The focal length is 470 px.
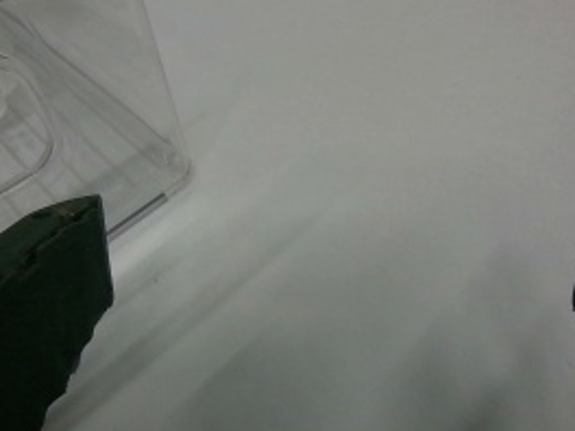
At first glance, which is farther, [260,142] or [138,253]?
[260,142]

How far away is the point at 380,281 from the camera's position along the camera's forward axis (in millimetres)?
132

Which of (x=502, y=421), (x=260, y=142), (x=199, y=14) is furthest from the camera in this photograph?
(x=199, y=14)

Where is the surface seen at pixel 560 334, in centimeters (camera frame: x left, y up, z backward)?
(-7.1, -3.1, -12.1)

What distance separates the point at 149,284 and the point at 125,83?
91 millimetres

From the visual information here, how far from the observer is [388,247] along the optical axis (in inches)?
5.43

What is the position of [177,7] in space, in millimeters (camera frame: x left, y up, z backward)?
(51, 97, -217)

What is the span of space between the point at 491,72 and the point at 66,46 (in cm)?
17.7

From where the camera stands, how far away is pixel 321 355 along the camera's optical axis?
120mm

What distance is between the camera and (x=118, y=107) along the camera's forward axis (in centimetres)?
17.7

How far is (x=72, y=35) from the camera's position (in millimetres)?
205

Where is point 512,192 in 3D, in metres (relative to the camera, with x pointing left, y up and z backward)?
(-0.072, 0.007, -0.148)

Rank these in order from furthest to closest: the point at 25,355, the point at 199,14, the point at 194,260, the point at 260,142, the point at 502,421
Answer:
1. the point at 199,14
2. the point at 260,142
3. the point at 194,260
4. the point at 502,421
5. the point at 25,355

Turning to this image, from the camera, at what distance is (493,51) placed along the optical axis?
0.190m

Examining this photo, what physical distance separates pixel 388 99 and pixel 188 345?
11.3cm

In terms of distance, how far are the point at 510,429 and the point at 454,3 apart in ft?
0.597

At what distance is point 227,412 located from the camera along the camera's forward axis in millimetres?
113

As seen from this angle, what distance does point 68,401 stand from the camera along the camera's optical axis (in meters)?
0.116

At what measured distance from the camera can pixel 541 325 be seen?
123mm

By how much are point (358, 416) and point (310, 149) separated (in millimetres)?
86

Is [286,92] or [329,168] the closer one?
[329,168]

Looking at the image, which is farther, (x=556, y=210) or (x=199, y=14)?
(x=199, y=14)

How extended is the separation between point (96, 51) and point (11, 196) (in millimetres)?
79
